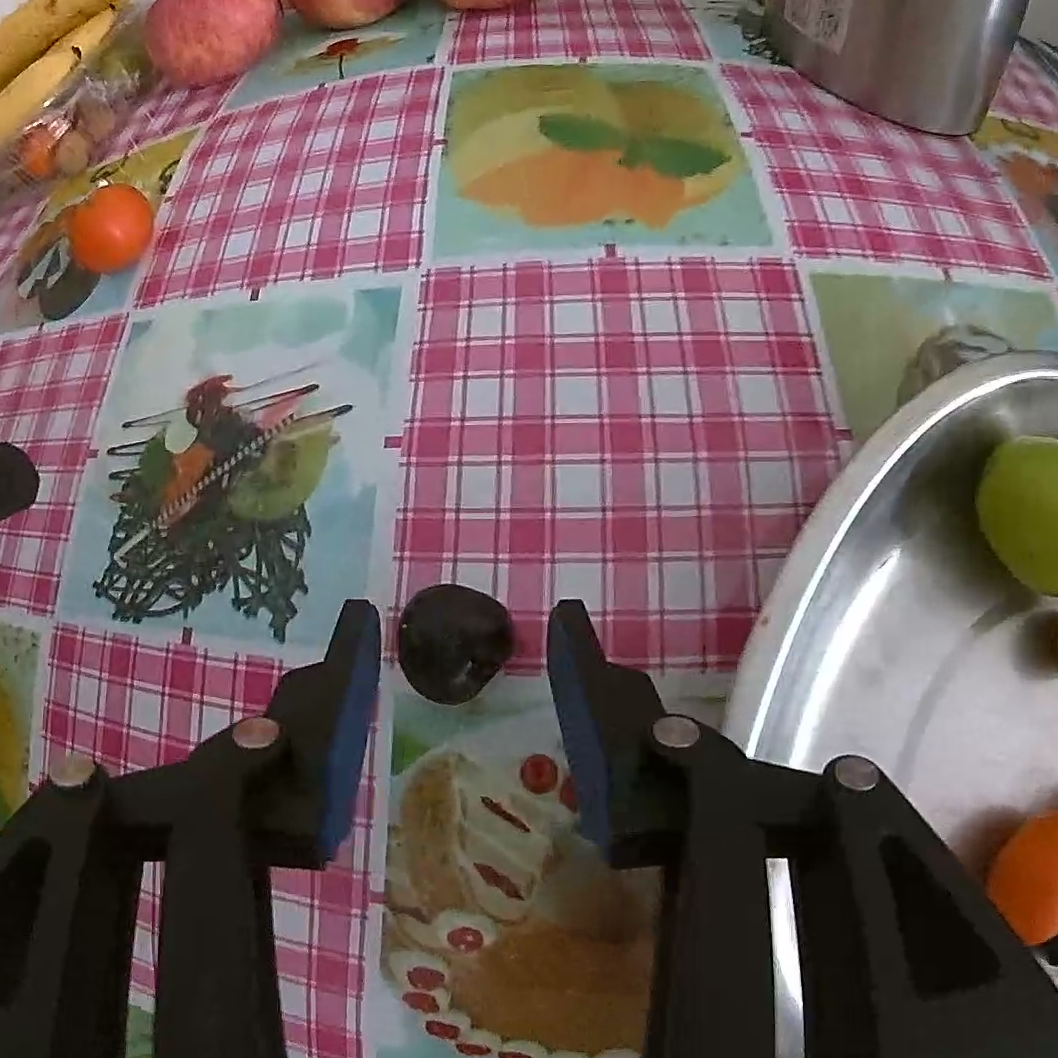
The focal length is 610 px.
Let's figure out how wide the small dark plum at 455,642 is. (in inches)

1.1

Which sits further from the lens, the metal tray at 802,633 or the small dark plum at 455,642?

small dark plum

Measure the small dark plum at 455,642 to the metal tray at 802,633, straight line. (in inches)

2.9

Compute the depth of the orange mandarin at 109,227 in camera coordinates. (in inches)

7.9

